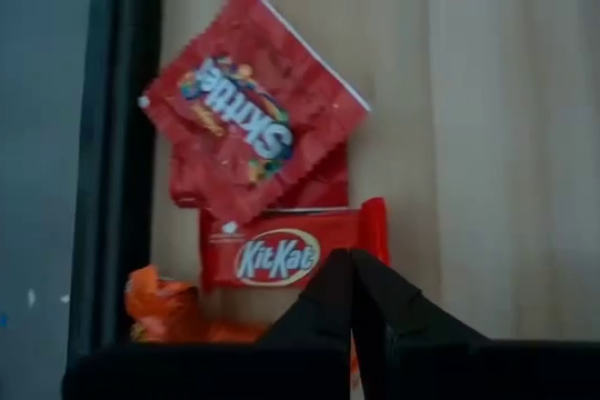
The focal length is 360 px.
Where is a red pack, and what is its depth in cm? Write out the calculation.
Pixel: (249, 98)
Edges: (186, 170), (310, 47)
Apparent size = sqrt((310 - 186)**2 + (170 - 47)**2) = 175 px
Real size ~ 7.3 cm
Depth = focal length * real size / apparent size = 360 * 7.3 / 175 = 15.0 cm
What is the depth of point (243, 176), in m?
0.142
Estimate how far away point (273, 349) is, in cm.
3.6
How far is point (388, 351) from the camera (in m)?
0.064
